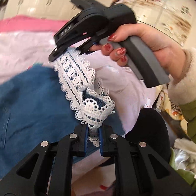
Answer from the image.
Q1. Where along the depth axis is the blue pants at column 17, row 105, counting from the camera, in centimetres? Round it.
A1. 12

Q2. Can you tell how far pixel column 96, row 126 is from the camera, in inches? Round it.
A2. 4

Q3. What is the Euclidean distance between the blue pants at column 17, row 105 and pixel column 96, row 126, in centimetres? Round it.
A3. 14

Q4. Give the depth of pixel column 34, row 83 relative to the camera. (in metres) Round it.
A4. 0.17

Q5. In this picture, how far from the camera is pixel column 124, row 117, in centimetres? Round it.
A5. 25

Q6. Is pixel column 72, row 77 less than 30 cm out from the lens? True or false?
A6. true

